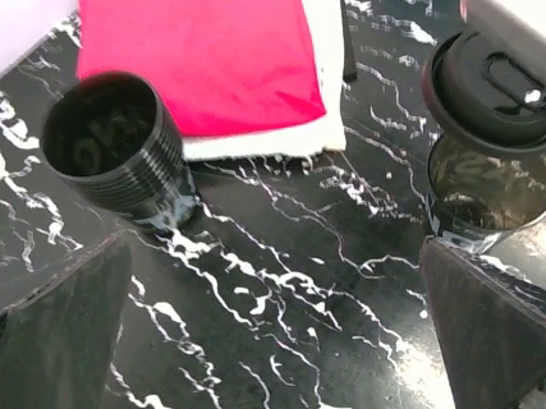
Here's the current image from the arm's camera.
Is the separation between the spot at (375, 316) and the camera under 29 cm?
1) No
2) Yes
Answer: 1)
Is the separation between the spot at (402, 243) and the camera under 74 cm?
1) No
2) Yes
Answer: 2)
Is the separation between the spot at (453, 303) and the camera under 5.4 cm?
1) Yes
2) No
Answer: 2)
